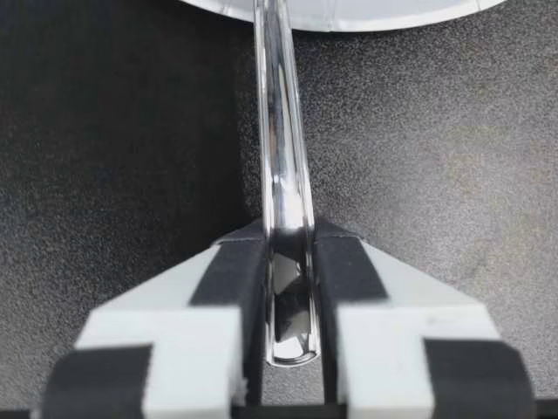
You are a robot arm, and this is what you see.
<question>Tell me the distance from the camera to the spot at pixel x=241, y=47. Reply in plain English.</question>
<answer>It's about 16.7 centimeters away.</answer>
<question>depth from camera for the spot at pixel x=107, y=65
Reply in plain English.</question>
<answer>Depth: 16.4 centimeters.</answer>
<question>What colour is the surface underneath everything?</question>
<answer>The surface is dark grey, looking almost black on the left.</answer>
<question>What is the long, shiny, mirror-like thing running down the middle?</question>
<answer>A metal utensil handle</answer>
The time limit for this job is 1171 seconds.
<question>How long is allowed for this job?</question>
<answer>1171 seconds</answer>
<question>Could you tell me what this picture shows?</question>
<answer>A black-and-white gripper is at the end of a shiny metal utensil handle, above a dark speckled surface with the edge of a round white object at the top.</answer>
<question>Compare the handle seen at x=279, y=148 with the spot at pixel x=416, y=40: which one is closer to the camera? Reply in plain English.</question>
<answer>The handle seen at x=279, y=148, by the look of it.</answer>
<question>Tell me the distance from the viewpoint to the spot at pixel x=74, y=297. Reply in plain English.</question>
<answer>About 16.9 centimeters.</answer>
